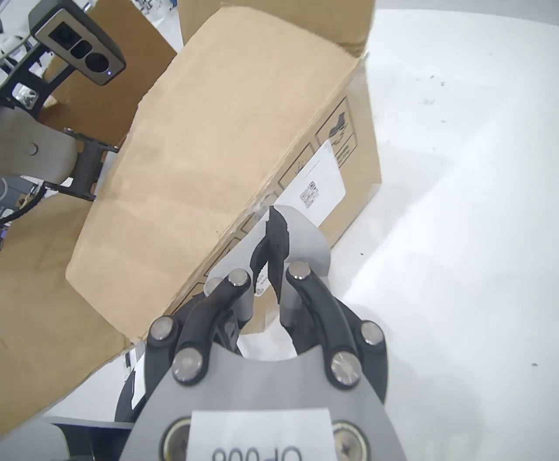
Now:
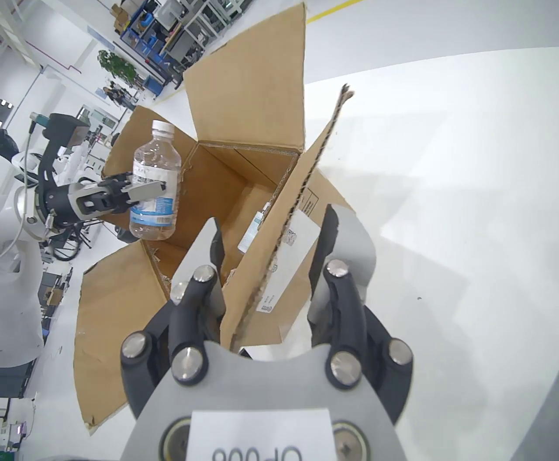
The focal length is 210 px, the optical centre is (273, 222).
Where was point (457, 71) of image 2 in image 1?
out of view
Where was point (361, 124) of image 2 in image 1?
[484, 82]
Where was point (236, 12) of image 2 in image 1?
out of view
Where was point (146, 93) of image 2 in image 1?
[162, 0]
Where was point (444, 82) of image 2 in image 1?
out of view
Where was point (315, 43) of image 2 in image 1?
out of view
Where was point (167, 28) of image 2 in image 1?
out of view
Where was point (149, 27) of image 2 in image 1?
out of view
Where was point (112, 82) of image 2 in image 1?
out of view
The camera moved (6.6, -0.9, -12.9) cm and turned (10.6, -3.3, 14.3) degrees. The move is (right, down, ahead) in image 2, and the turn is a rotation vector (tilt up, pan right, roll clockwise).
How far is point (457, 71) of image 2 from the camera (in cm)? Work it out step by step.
Match in image 1: out of view, so can't triangulate
Depth by eye ≈ 29.2 cm
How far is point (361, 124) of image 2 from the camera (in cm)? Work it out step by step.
Match in image 1: (484, 82)
Lens distortion: too large to triangulate
Depth by eye ≈ 37.6 cm
